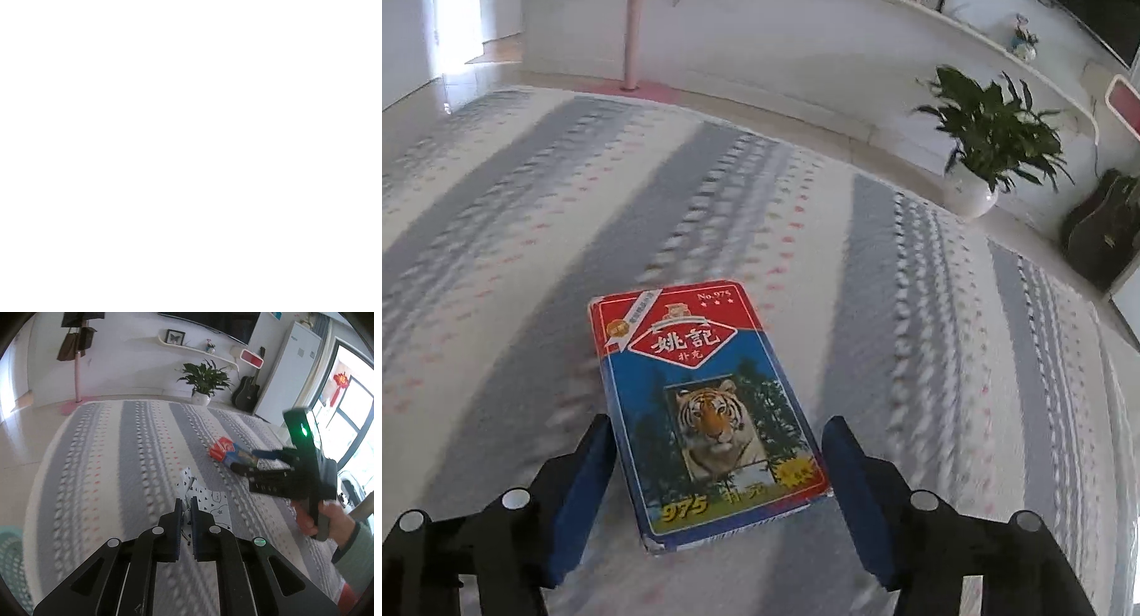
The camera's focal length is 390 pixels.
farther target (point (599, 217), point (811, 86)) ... point (811, 86)
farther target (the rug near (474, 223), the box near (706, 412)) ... rug
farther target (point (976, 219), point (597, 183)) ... point (976, 219)
